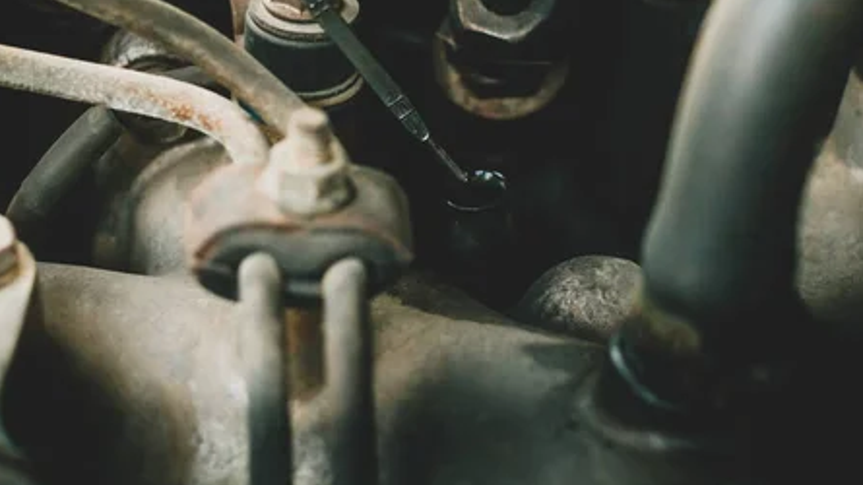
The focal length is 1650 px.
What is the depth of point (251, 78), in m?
0.354
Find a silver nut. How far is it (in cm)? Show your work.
Pixel: (307, 167)
Opposite edges: (307, 216), (309, 109)
Size in pixels = √((309 − 307)² + (216 − 109)²) = 107 px
True size ≈ 2.0 cm
Depth = focal length × true size ÷ size in pixels = 1650 × 2.0 ÷ 107 = 30.8 cm
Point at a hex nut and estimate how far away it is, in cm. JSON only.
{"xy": [501, 35], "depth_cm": 43.3}
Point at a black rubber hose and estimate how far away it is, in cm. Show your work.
Pixel: (72, 161)
Opposite edges: (8, 218), (196, 68)
Size in pixels = √((196 − 8)² + (218 − 68)²) = 241 px
True size ≈ 6.1 cm
Depth = focal length × true size ÷ size in pixels = 1650 × 6.1 ÷ 241 = 41.8 cm
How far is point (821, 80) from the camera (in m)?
0.285
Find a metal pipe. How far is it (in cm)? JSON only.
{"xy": [123, 10], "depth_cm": 35.2}
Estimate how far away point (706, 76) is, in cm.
28.9
